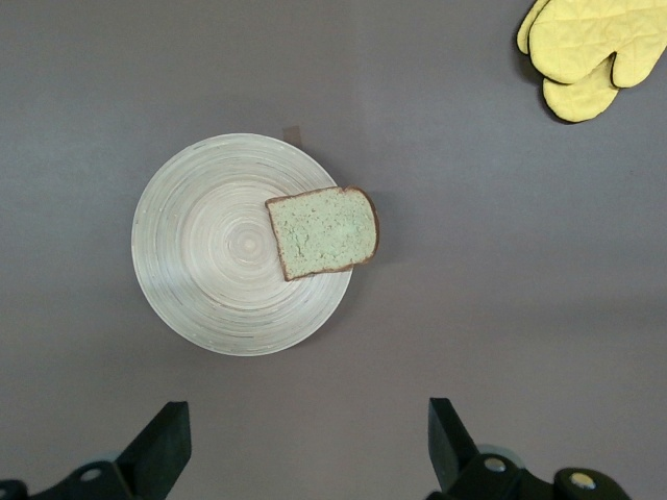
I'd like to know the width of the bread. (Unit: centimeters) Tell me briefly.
About 14.0cm.

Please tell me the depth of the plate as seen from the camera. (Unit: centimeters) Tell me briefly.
Approximately 56.9cm.

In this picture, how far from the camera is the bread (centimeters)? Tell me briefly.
It's about 52.7cm away.

